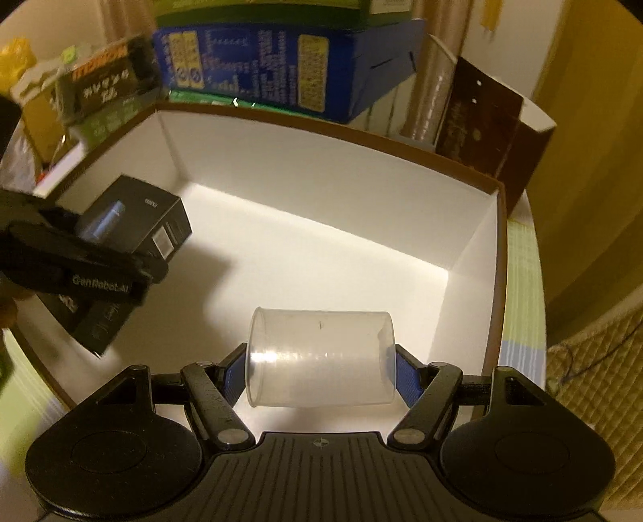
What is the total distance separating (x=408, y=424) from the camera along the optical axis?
0.061 metres

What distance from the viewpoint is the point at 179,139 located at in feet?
0.924

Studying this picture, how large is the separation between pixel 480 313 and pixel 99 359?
0.970 feet

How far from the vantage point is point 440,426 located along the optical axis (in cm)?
6.0

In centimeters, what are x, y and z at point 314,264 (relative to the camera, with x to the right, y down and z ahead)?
(-0.5, -1.1, 28.3)

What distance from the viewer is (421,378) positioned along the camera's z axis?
0.096 metres

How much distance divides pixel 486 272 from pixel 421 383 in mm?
111

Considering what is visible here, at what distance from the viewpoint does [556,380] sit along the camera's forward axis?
509mm

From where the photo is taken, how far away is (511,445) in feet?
0.153

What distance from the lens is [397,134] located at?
1.401 feet

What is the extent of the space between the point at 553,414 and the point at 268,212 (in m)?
0.304

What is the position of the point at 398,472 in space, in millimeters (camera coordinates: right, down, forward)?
(15, 37, 46)

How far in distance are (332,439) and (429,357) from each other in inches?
7.96

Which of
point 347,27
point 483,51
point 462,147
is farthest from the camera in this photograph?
point 483,51

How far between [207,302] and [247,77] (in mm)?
229

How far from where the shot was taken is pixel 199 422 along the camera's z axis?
62 millimetres

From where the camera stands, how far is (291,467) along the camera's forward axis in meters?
0.048

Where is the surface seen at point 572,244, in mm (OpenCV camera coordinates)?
(503, -62, 438)

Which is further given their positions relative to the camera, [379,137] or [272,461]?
[379,137]

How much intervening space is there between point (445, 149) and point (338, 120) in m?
0.141

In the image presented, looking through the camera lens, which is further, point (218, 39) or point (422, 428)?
point (218, 39)

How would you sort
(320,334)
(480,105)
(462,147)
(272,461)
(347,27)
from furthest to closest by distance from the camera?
(462,147) > (480,105) > (347,27) > (320,334) > (272,461)
